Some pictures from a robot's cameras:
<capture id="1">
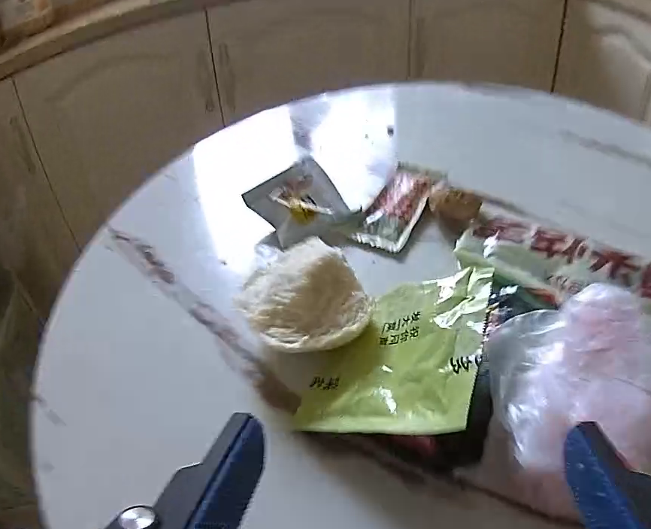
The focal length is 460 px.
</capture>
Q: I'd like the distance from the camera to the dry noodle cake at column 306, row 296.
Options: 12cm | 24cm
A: 24cm
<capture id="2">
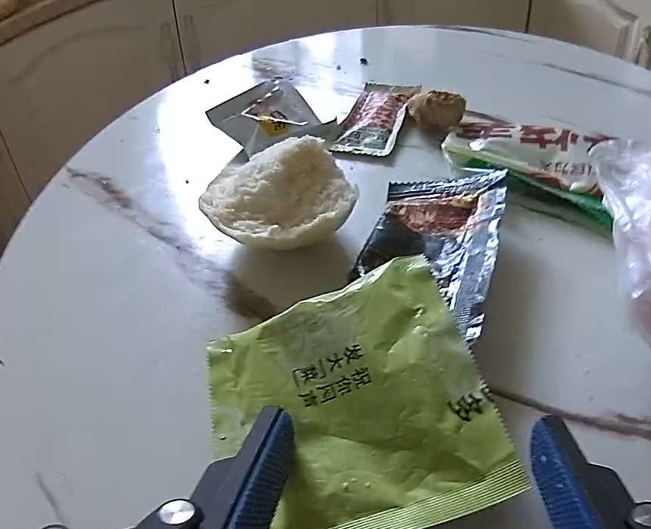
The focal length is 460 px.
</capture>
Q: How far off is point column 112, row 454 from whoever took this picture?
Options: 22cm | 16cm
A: 16cm
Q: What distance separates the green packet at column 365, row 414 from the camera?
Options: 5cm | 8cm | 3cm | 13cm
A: 13cm
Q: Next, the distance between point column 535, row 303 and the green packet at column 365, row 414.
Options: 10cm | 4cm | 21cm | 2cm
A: 10cm
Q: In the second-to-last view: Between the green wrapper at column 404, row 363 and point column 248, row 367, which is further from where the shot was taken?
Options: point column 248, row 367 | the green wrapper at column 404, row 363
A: point column 248, row 367
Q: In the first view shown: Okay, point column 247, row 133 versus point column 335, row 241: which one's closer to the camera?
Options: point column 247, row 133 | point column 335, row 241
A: point column 335, row 241
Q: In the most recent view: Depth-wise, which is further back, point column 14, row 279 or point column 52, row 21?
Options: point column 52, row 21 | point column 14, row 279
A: point column 52, row 21
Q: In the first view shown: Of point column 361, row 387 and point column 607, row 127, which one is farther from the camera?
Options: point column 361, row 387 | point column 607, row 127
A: point column 607, row 127
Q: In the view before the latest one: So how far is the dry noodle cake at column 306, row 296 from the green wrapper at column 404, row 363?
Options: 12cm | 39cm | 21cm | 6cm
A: 6cm
